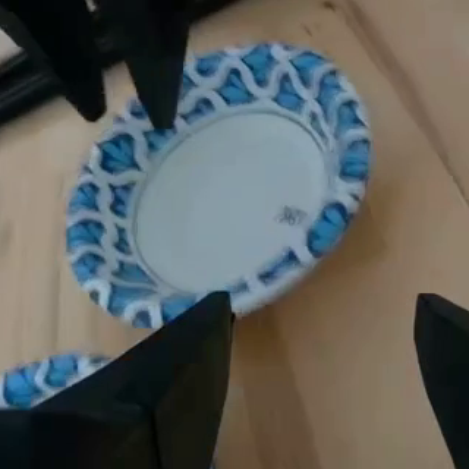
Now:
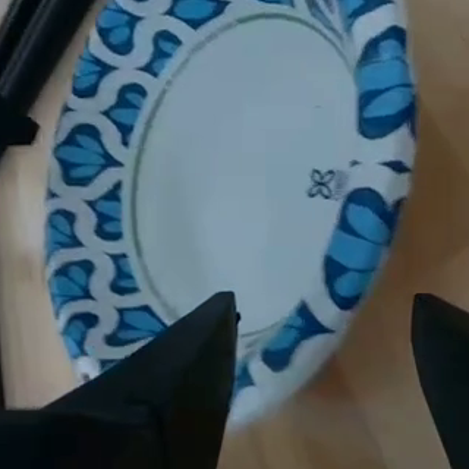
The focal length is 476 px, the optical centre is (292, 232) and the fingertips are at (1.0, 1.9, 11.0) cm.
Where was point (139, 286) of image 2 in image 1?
[133, 252]
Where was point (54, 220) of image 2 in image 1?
[85, 189]
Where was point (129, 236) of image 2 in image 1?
[130, 219]
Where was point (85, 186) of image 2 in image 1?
[113, 175]
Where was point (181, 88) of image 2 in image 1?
[201, 138]
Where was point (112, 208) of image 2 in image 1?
[124, 196]
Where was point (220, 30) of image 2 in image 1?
[243, 112]
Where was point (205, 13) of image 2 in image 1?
[239, 99]
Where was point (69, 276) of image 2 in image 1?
[87, 228]
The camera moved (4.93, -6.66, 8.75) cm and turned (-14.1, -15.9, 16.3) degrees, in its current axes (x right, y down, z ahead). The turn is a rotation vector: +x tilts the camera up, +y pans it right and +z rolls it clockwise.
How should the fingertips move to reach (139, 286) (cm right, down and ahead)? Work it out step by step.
In image 1: (133, 252)
Lens distortion: small
With the camera's turn undone = (133, 252) rotated by (14.1, 15.9, -16.3) degrees = (264, 160)
Parallax in y = 160 - 286 = -126 px
Pixels from centre = 160 - 232 = -72 px
Depth = (focal length * move down - pixels from centre * move ahead) / parallax = (476 * (-6.66) - (-72) * 8.75) / (-126) = (-3170.16 - (-630)) / (-126) = -2540.16 / (-126) = 20.2 cm
Right of the camera = (x - centre x) * depth / focal length = (139 - 292) * 20.2 / 476 = -6.5 cm
Down from the camera = (y - centre y) * depth / focal length = (286 - 232) * 20.2 / 476 = 2.3 cm
From the fingertips = (right, down, depth) - fingertips = (-6.5, 2.3, 20.2) - (1.0, 1.9, 11.0) = (-7.5, 0.4, 9.2) cm
Is that point where the fingertips would close? no
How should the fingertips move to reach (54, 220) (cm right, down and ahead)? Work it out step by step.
In image 1: (85, 189)
Lens distortion: small
With the camera's turn undone = (85, 189) rotated by (14.1, 15.9, -16.3) degrees = (203, 116)
Parallax in x = 203 - 54 = 149 px
Pixels from centre = 203 - 292 = -89 px
Depth = (focal length * move right - pixels from centre * move ahead) / parallax = (476 * 4.93 - (-89) * 8.75) / 149 = (2346.68 - (-778.75)) / 149 = 3125.43 / 149 = 21.0 cm
Right of the camera = (x - centre x) * depth / focal length = (54 - 292) * 21.0 / 476 = -10.5 cm
Down from the camera = (y - centre y) * depth / focal length = (220 - 232) * 21.0 / 476 = -0.5 cm
From the fingertips = (right, down, depth) - fingertips = (-10.5, -0.5, 21.0) - (1.0, 1.9, 11.0) = (-11.5, -2.4, 10.0) cm
Is that point where the fingertips would close? no
